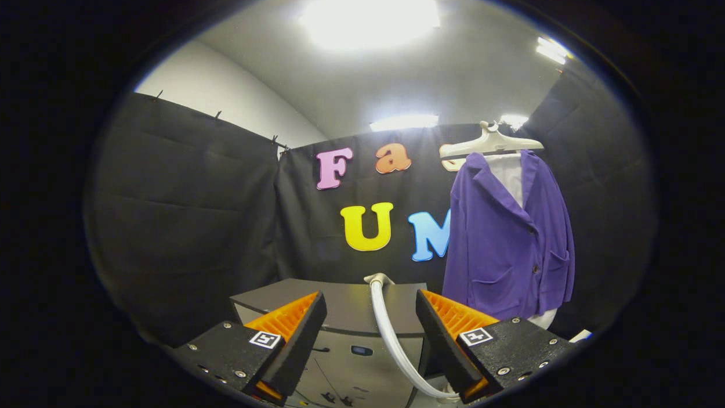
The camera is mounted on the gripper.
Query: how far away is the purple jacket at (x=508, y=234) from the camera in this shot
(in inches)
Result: It's 15.1 inches away.
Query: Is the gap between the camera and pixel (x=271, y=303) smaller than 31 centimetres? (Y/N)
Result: N
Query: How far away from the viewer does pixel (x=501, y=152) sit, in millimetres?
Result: Estimated at 461 millimetres.
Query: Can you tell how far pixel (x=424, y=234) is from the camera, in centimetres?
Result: The depth is 96.6 centimetres.
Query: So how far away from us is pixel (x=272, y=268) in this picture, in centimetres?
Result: It's roughly 102.2 centimetres from the lens.
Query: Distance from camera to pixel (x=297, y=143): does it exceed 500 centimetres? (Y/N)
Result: N
